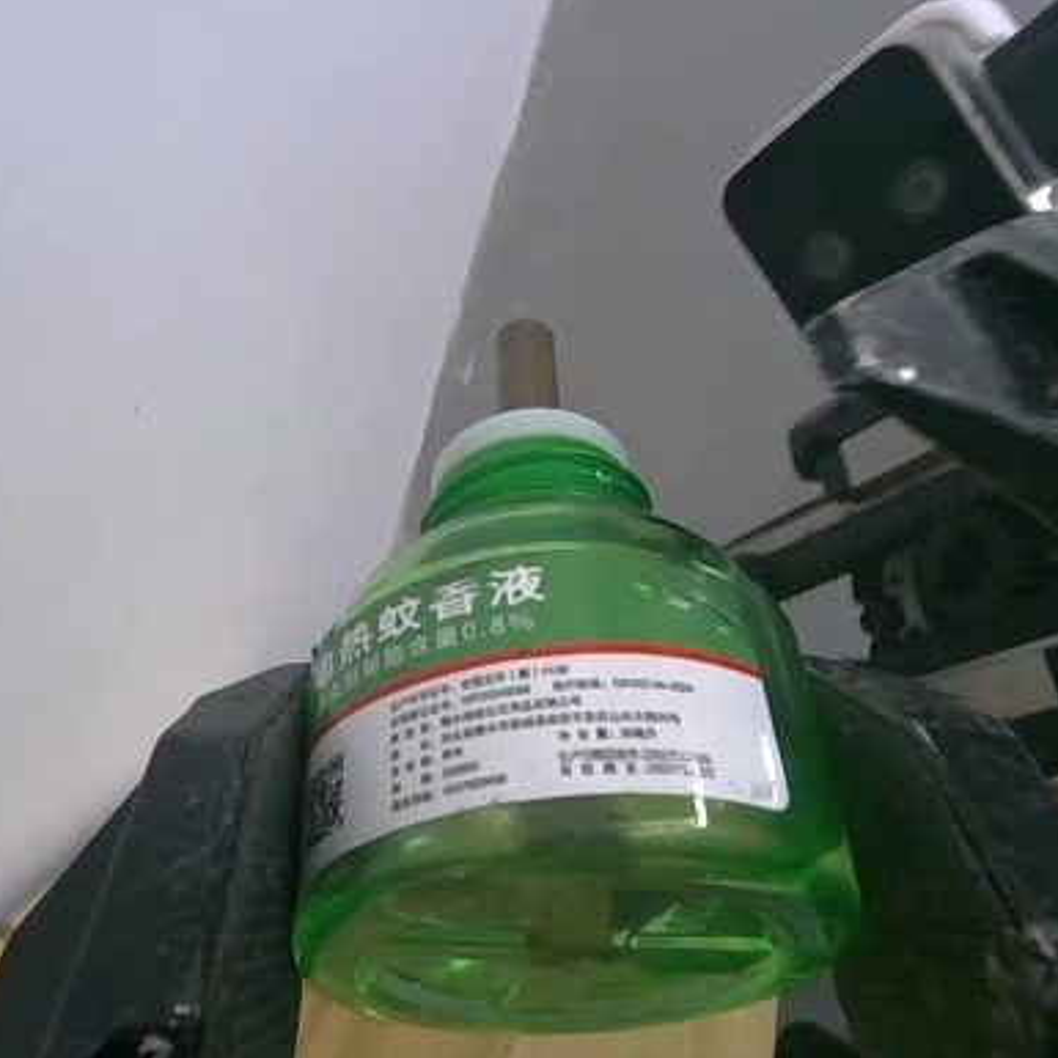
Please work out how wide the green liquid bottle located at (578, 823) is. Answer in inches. The green liquid bottle located at (578, 823): about 1.5 in.
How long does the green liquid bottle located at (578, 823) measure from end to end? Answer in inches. It measures roughly 2.1 in.
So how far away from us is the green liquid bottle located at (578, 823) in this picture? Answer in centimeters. The green liquid bottle located at (578, 823) sits about 6.8 cm away.
